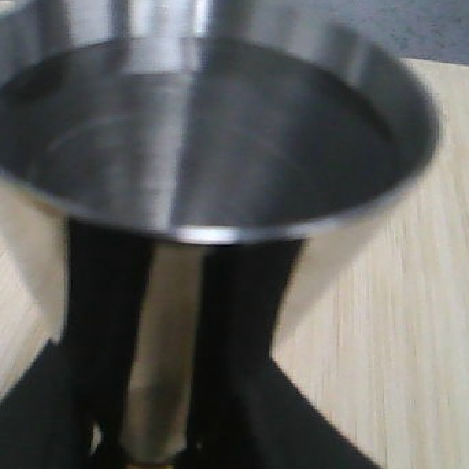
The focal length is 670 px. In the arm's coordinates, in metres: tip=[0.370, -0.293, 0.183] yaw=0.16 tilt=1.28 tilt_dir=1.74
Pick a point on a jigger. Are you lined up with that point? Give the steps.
Jigger: at (185, 147)
Spot straight below the gripper: (152, 356)
Offset right in the image ≈ 0.004 m
Offset up in the image ≈ 0.001 m
Image right, in the arm's axes = (cos(yaw), sin(yaw)) = (cos(0.16), sin(0.16)) = (0.987, 0.159)
Image up, in the arm's axes = (-sin(yaw), cos(yaw)) = (-0.159, 0.987)
Move = offset right * image right + offset up * image up = 0.004 * (0.987, 0.159) + 0.001 * (-0.159, 0.987) = (0.004, 0.002) m
Target = tip + move = (0.370, -0.293) + (0.004, 0.002) = (0.374, -0.291) m
Length of the move = sqrt(0.004^2 + 0.002^2) = 0.004 m
Lined up (within 0.02 m)? 0.004 < 0.02, so yes
